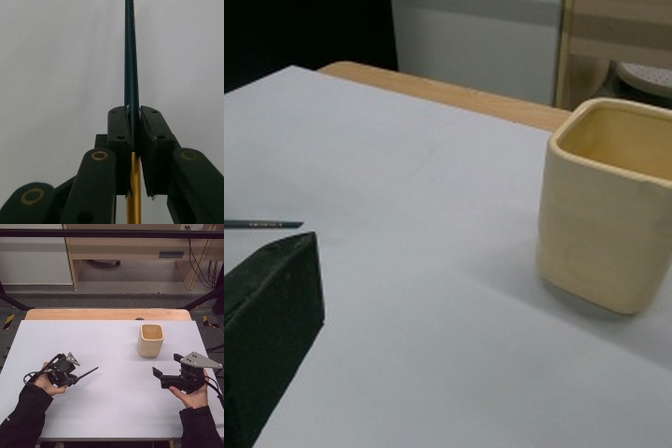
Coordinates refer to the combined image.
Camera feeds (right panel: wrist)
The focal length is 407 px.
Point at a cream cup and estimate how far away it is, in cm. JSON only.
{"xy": [628, 200], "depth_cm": 20.4}
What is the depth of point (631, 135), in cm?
26.5
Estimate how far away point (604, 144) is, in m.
0.276
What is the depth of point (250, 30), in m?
1.271
